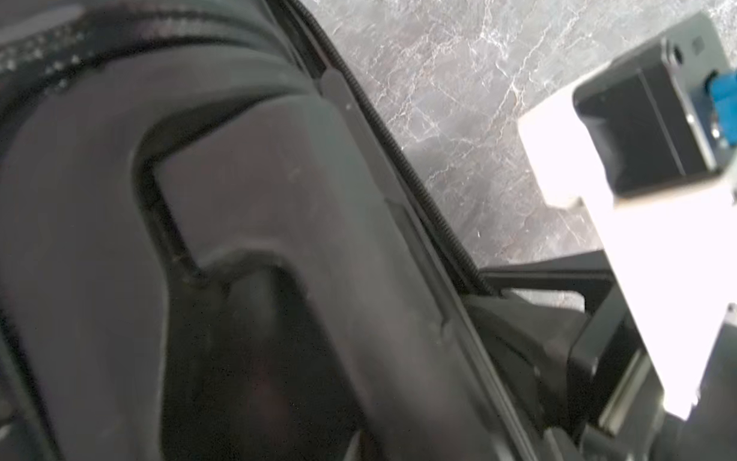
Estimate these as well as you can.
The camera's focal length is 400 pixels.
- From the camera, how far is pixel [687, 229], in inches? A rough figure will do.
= 3
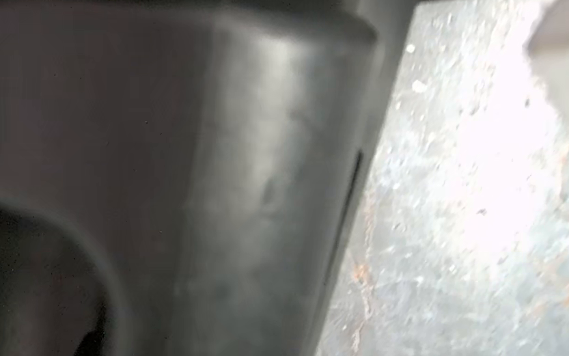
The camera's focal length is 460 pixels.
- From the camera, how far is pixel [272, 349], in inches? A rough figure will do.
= 3
